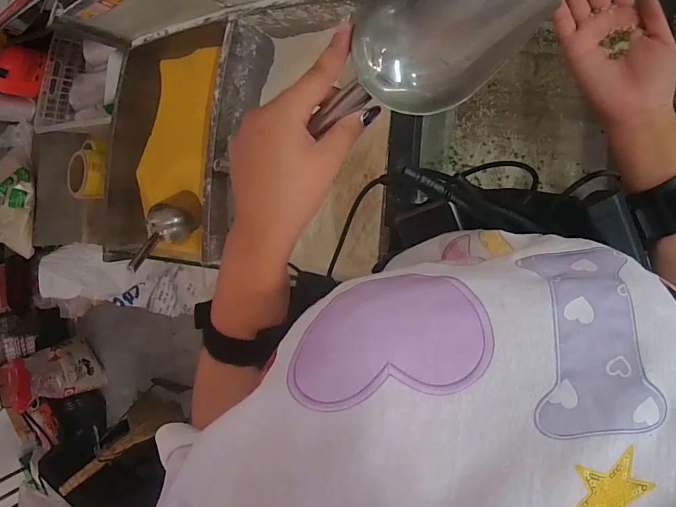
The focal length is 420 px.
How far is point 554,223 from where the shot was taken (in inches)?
10.43

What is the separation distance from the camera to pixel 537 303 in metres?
0.147

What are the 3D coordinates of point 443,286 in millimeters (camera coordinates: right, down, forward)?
(43, 13, 168)

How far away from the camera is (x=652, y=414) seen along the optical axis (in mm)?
109

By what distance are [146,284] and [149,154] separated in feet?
2.594

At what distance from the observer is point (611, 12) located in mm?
220

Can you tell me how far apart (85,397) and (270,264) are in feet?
7.733

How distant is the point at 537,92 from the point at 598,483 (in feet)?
1.953

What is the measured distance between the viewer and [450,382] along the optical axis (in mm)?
142

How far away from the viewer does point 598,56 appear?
0.231m

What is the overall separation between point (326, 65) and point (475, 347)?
179 mm

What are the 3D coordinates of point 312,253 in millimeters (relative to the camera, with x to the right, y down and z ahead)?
(-42, -1, 685)

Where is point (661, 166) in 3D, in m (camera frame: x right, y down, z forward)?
(0.210, -0.063, 0.213)

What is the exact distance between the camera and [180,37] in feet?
2.366

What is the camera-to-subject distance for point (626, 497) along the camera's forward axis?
101 millimetres

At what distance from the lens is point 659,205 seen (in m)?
0.216

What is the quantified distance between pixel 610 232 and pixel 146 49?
2.985 ft
